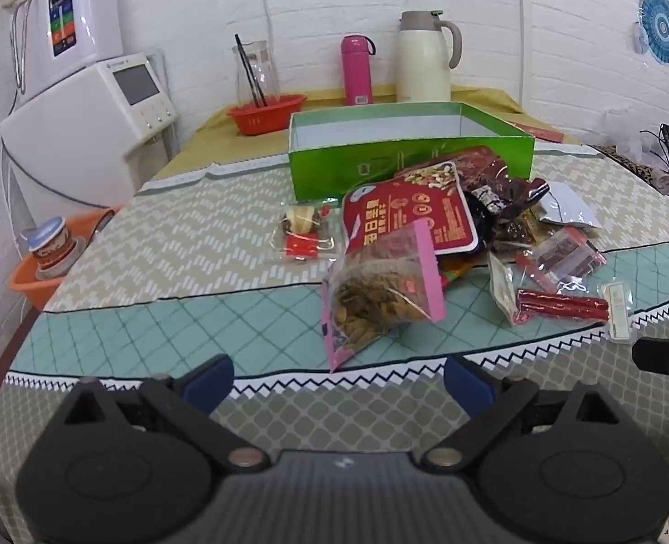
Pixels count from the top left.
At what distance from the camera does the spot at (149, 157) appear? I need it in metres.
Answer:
About 0.698 metres
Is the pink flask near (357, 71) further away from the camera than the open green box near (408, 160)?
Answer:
Yes
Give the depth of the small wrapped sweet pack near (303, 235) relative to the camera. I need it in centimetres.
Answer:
About 29.1 centimetres
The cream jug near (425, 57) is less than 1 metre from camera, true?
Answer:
Yes
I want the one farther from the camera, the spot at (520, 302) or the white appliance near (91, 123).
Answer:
The white appliance near (91, 123)
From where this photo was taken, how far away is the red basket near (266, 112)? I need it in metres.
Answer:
About 0.628 metres
